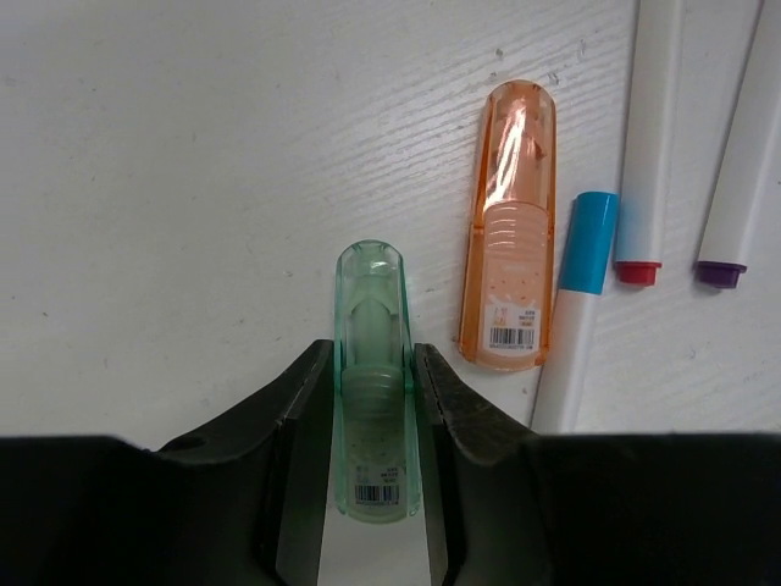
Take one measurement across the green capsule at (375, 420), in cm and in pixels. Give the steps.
Real size ~ 8.6 cm
Edges: (375, 241), (375, 523)
Apparent size = 523 - 241 = 282 px
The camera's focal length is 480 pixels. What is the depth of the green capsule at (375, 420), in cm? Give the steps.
Depth = focal length * real size / apparent size = 480 * 8.6 / 282 = 14.6 cm
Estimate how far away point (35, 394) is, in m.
0.16
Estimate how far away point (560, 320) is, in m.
0.15
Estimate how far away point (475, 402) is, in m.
0.10
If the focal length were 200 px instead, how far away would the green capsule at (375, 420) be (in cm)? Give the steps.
Depth = focal length * real size / apparent size = 200 * 8.6 / 282 = 6.1 cm
